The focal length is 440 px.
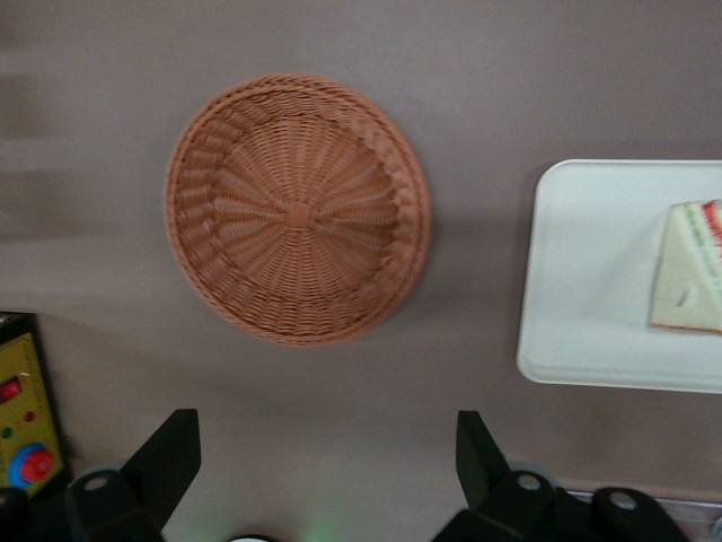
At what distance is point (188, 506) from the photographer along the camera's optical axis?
0.685 metres

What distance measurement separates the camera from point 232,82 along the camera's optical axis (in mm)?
487

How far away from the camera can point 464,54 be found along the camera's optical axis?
1.476 ft

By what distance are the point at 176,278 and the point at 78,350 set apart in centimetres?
20.2

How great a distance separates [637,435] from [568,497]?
556 mm

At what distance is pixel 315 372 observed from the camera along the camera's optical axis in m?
0.583

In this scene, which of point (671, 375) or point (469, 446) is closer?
point (469, 446)

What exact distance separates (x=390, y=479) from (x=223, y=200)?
1.449 ft

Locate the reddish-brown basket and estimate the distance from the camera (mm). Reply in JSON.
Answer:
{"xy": [299, 209], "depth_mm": 510}

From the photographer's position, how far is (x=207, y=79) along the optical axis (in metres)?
0.490

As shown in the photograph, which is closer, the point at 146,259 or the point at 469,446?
the point at 469,446

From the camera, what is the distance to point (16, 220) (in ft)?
1.884

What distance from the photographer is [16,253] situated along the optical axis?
58.9 centimetres

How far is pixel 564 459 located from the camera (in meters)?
0.574

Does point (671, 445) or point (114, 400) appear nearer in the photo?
point (671, 445)

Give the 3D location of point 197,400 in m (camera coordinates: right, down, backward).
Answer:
(-0.237, 0.176, -0.622)

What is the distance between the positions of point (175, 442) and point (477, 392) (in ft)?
1.601

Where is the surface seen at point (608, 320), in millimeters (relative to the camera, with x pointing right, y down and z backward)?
(287, 51, -510)
